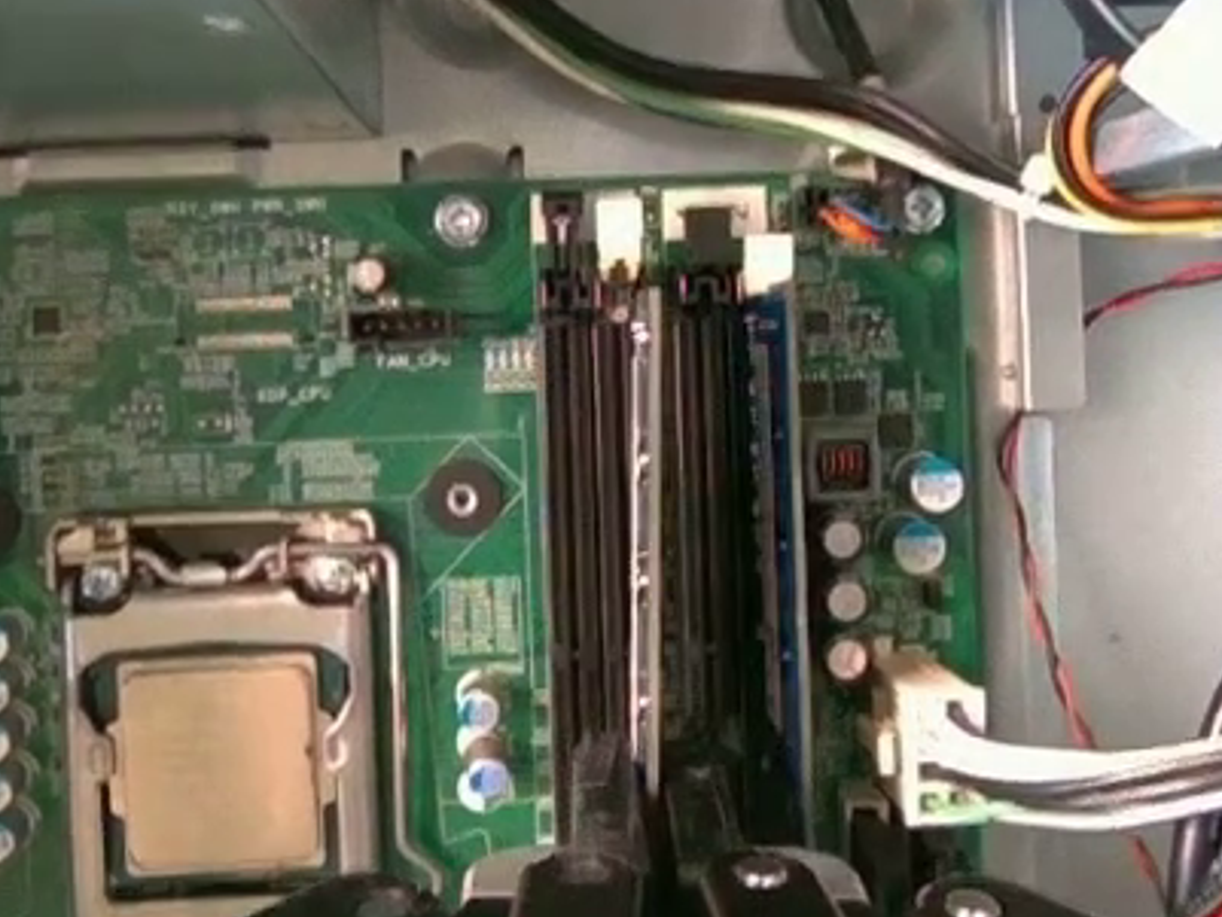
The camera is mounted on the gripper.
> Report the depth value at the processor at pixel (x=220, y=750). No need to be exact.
around 18 cm
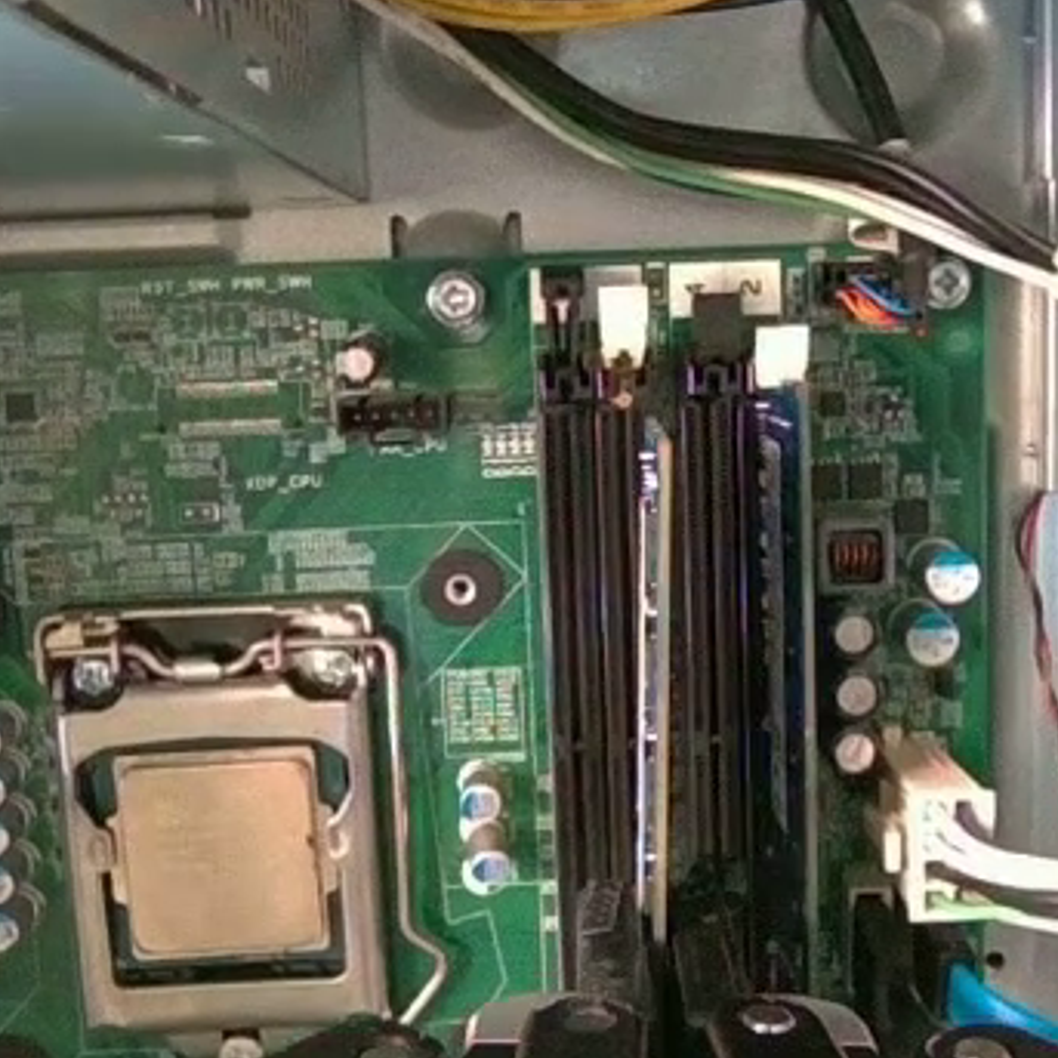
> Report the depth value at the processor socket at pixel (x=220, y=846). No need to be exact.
around 18 cm
